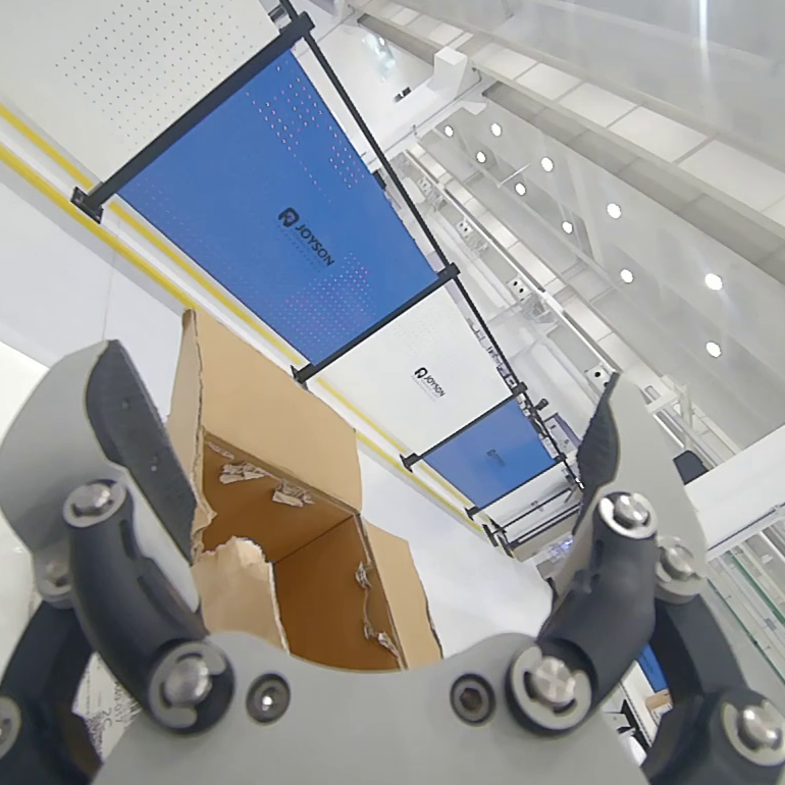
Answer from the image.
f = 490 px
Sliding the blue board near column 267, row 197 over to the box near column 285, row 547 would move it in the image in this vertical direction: down.
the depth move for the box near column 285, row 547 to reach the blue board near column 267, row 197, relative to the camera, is farther
